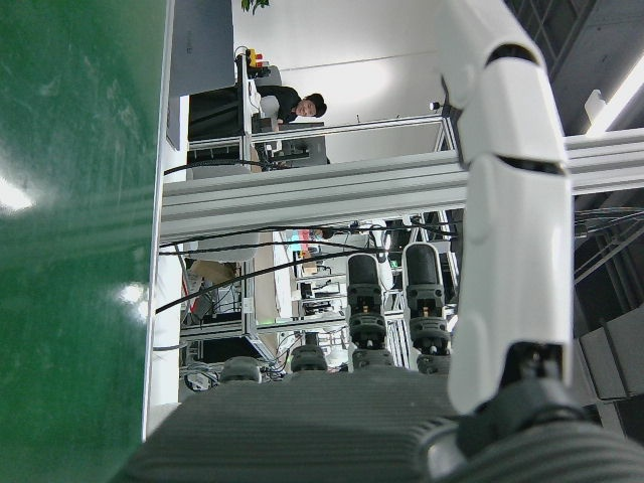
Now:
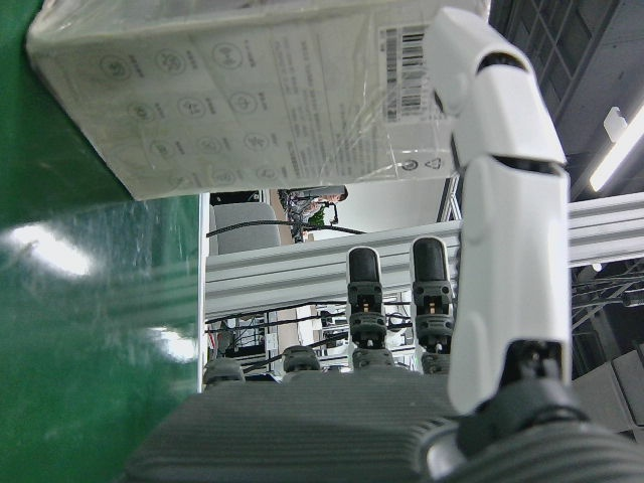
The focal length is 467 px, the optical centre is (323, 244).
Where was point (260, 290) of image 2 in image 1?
[225, 213]
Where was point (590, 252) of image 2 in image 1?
hidden
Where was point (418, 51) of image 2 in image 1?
out of view
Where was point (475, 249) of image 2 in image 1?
on the gripper
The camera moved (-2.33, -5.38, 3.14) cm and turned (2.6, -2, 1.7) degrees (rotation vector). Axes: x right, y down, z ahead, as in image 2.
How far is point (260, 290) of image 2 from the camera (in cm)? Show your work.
Match in image 1: (225, 213)
Lens distortion: small
Corrected for the turn = (225, 213) rotated by (-2.6, 2, -1.7) degrees = (242, 237)
Shift in y = 237 − 290 = -53 px
Pixels from centre = 237 − 244 = -7 px
Depth = (focal length × move down − pixels from centre × move ahead) / shift = (467 × (-5.38) − (-7) × 3.14) / (-53) = (-2512.46 − (-21.98)) / (-53) = -2490.48 / (-53) = 47.0 cm
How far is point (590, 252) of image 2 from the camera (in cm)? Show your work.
Match in image 1: hidden, so can't triangulate
Estimated depth ≈ 46.7 cm
